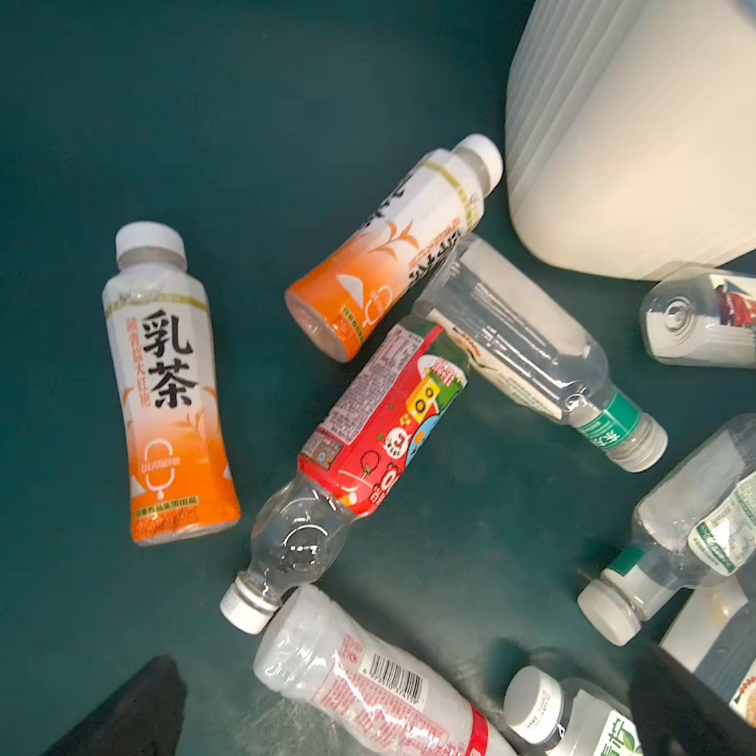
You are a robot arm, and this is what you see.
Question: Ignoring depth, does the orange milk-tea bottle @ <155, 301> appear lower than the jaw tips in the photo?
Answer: no

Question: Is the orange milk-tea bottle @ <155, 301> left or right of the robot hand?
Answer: left

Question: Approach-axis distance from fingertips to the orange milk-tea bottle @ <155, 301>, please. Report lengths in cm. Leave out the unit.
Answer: 20.4

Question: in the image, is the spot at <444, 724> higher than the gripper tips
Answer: no

